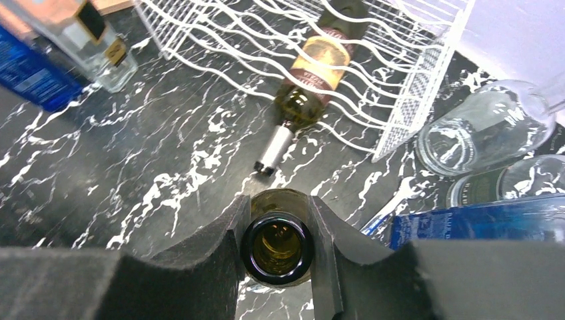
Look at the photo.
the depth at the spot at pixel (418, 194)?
44.2 centimeters

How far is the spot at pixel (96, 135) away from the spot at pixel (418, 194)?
49.7 centimeters

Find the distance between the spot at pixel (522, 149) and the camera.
32.8 centimeters

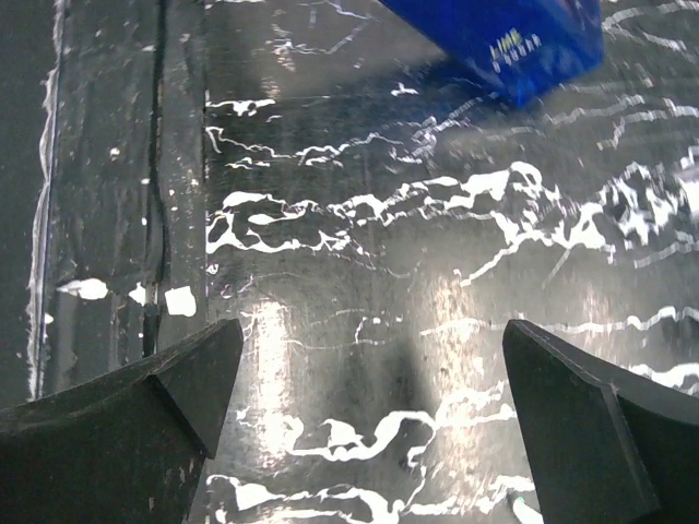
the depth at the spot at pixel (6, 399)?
29.0 centimeters

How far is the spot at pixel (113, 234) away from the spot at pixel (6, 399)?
11.4 centimeters

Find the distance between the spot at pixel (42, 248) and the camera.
30.7 centimeters

